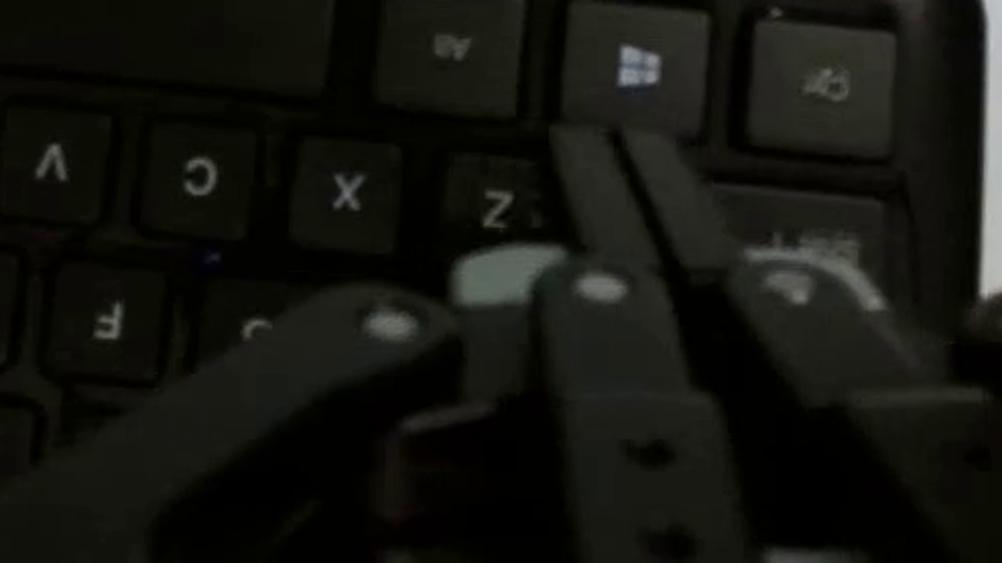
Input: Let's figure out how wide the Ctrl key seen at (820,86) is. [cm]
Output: 1.9 cm.
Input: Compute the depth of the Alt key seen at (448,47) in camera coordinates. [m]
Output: 0.190 m.
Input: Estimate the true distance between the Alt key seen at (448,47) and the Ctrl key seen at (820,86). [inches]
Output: 1.9 in.
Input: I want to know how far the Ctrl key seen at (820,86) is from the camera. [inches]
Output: 7.4 in.
